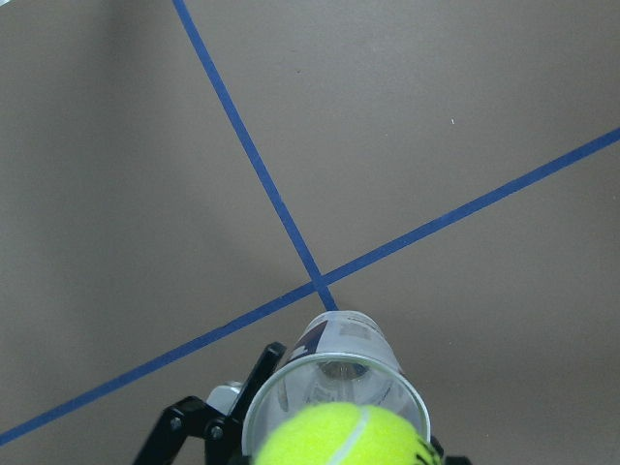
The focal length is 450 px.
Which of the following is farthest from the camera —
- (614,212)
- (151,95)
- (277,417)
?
(151,95)

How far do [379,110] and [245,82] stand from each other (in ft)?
0.425

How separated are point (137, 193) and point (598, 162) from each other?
419mm

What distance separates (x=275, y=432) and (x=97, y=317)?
0.315m

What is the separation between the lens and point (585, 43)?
1.295 ft

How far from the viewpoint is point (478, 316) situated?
1.274 feet

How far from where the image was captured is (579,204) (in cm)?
38.6

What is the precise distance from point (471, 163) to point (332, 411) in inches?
11.72

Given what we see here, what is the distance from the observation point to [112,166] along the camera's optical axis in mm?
434

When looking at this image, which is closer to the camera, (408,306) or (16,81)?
(408,306)

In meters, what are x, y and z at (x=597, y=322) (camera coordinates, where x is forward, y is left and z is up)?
(0.378, -0.243, -0.077)

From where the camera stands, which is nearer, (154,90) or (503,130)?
(503,130)

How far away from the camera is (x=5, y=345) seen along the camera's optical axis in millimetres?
433

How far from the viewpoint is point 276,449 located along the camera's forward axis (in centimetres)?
15.0

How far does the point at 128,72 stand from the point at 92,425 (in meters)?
0.341

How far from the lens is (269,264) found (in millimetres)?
411

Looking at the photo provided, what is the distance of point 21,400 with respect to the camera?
1.404ft

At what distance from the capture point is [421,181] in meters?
0.402

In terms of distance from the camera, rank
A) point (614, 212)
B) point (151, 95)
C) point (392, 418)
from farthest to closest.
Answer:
point (151, 95), point (614, 212), point (392, 418)

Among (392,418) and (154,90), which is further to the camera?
(154,90)

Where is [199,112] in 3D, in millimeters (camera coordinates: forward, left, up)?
(428, 106, 113)

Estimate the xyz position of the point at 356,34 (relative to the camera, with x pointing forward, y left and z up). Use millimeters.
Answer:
(417, -43, 184)
